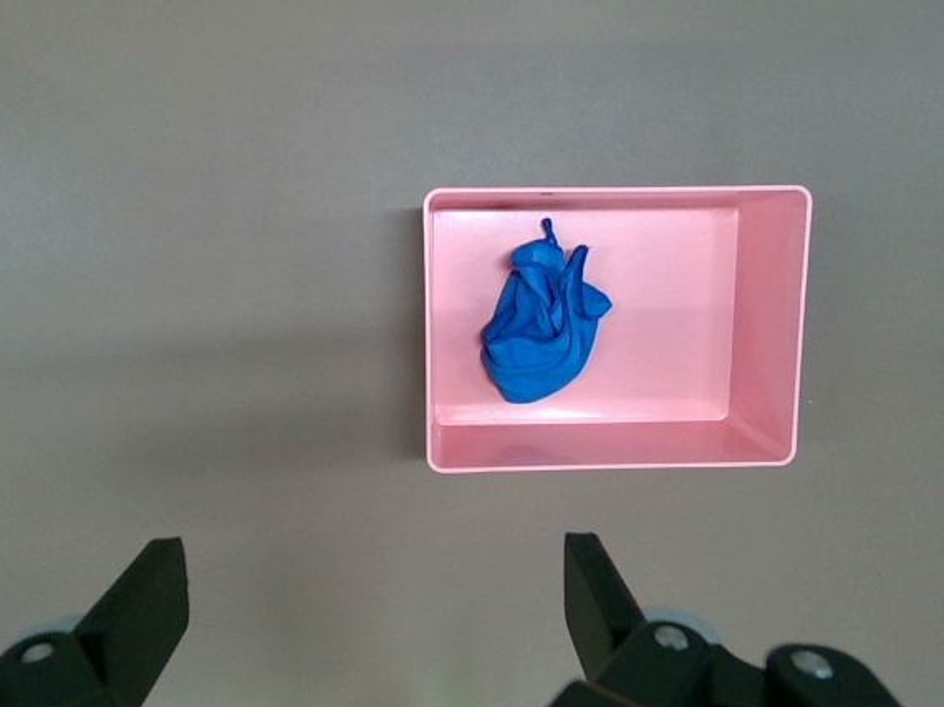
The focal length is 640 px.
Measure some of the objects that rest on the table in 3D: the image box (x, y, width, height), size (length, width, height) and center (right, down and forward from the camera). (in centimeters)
1. pink plastic tray: [424, 187, 388, 285], [32.9, 25.1, 7.2], [12.2, -2.6, 60.6] cm

